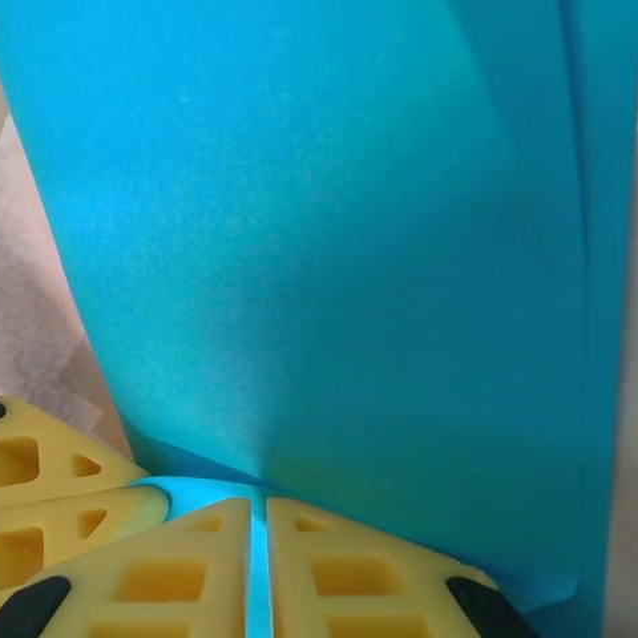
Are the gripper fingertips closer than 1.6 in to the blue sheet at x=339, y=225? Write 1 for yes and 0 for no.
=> 0
